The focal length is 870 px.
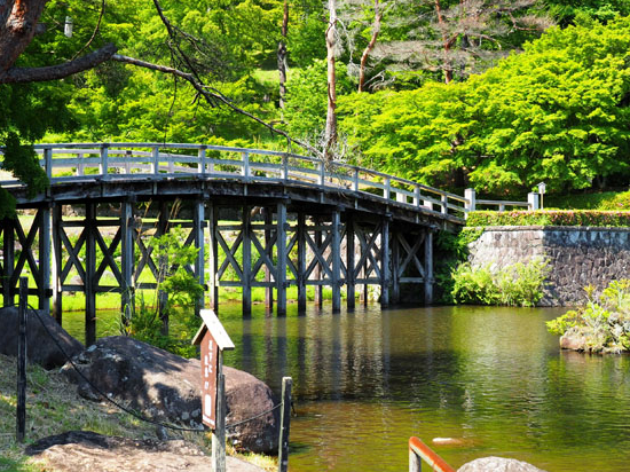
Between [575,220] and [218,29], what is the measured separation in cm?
1985

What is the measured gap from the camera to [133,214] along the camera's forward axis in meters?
22.3

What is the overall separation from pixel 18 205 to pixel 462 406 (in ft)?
37.6

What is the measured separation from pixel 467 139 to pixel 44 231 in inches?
933

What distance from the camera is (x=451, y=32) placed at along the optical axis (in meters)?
39.8

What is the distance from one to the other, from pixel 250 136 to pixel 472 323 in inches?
780

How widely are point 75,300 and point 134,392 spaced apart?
20164 mm

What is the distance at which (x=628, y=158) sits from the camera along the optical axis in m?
41.4

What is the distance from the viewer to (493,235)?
31955mm

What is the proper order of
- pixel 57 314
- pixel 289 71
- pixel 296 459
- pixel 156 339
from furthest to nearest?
pixel 289 71 → pixel 57 314 → pixel 156 339 → pixel 296 459

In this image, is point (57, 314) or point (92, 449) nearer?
point (92, 449)

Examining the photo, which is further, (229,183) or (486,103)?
(486,103)

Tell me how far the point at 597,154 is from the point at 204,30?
18515 mm

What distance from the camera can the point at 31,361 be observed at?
11413 millimetres

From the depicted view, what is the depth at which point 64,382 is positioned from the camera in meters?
10.7

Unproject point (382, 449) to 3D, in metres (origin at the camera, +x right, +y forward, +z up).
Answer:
(0.83, 10.76, -2.63)

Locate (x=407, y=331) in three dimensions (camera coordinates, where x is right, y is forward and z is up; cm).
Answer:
(242, 2293, -251)

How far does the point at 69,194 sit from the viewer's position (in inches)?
789

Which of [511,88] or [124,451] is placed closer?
[124,451]

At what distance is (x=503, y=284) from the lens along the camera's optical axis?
30.6m

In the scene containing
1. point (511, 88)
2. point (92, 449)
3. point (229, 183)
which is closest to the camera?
point (92, 449)

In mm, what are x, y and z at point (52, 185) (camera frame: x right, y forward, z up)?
(-5918, 19613, 1147)

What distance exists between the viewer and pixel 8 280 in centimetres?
1958
